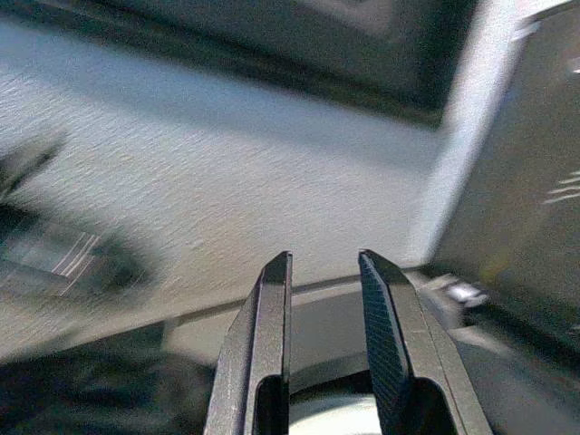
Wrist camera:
Between the surface at (538, 263) and the surface at (335, 130), which is at greater depth?
surface at (335, 130)
Between the surface at (98, 36) and the surface at (181, 76), which is at greater depth?
surface at (181, 76)
Between the surface at (453, 316) and the surface at (439, 416), which is at greater depth?
surface at (453, 316)
What distance is the surface at (61, 124) from the camera at, in m? Number only.
0.308
Not the pixel distance, the real one: how far is the surface at (538, 263) from the surface at (439, 416), in m? Number only.
0.307
